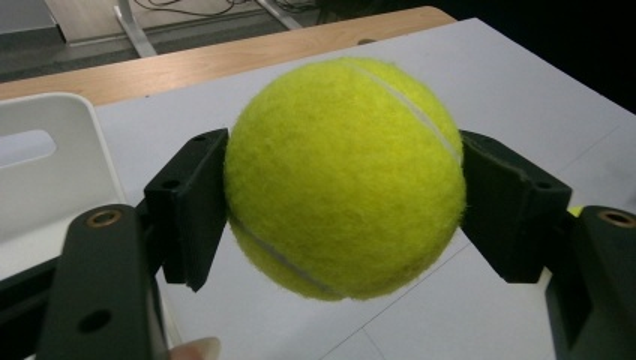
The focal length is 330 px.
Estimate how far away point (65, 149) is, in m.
0.212
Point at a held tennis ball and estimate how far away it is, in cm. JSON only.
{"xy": [345, 176], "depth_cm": 7.6}
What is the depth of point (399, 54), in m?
0.489
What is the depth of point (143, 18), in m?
1.753
